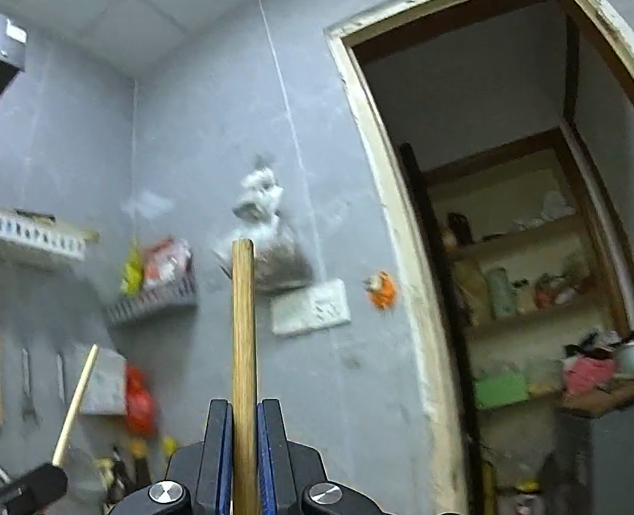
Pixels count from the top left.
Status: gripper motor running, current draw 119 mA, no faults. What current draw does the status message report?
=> 119 mA
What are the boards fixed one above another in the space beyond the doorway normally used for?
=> Storing things
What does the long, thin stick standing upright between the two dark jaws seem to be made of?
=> Wood or bamboo
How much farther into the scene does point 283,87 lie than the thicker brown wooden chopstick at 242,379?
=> 934 millimetres.
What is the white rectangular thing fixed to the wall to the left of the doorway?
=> It is a wall panel that looks like an electrical socket or switch plate.
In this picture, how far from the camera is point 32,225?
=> 742 millimetres.
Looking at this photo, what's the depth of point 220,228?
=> 1028 millimetres.
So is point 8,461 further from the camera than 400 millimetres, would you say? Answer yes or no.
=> Yes.
